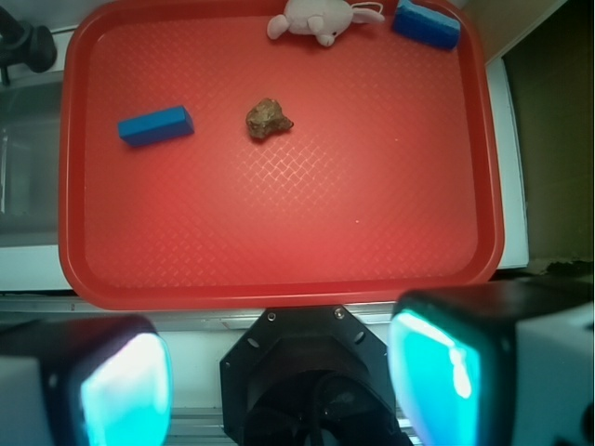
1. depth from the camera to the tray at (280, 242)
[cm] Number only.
27.9
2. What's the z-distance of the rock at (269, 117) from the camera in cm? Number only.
26.8
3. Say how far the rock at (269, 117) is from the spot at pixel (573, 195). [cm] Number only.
27.0
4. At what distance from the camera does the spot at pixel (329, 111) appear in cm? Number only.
29.0
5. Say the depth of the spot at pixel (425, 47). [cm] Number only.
29.7
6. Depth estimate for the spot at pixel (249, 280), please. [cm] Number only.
27.5
